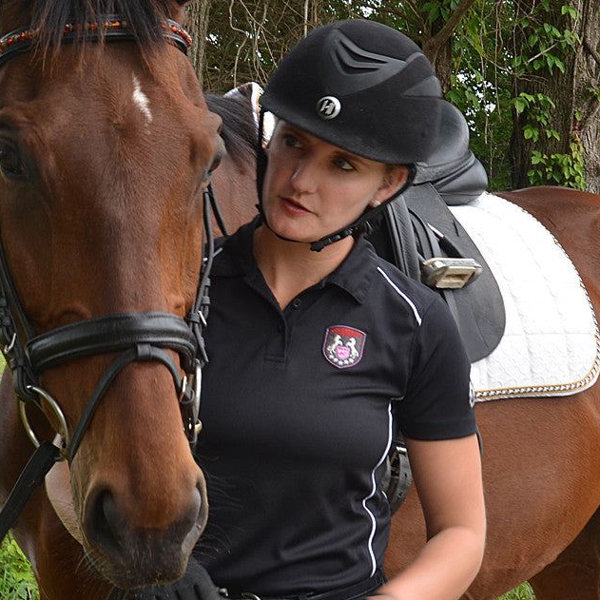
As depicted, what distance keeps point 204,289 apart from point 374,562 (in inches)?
21.0

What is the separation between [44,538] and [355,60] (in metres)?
1.20

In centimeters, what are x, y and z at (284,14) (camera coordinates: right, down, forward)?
(-9, -168, 552)

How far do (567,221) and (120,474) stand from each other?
7.35 feet

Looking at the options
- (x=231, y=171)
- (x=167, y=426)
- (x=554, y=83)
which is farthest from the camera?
(x=554, y=83)

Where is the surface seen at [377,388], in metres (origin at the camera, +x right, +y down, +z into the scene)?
(0.13, 0.14, 1.50)

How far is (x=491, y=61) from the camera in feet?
19.4

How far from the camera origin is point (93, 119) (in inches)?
56.9

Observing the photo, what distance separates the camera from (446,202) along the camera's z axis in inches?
120

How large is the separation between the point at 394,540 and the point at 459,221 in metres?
1.05

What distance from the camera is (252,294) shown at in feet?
5.14

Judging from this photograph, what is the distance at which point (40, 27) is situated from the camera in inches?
60.3

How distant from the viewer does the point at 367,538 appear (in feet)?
5.07

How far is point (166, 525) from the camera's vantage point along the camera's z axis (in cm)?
126

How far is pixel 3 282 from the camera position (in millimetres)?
1531

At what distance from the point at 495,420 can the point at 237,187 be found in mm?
973

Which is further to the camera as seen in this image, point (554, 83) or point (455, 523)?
point (554, 83)

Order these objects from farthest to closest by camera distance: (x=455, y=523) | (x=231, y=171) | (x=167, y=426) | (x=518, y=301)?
(x=518, y=301) > (x=231, y=171) > (x=455, y=523) > (x=167, y=426)

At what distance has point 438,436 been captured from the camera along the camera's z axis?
153cm

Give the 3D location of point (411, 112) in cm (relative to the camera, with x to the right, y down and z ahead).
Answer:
(19, -32, 159)

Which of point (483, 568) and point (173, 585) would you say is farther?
point (483, 568)

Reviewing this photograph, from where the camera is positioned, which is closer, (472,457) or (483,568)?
(472,457)

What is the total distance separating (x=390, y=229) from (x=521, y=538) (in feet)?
3.20
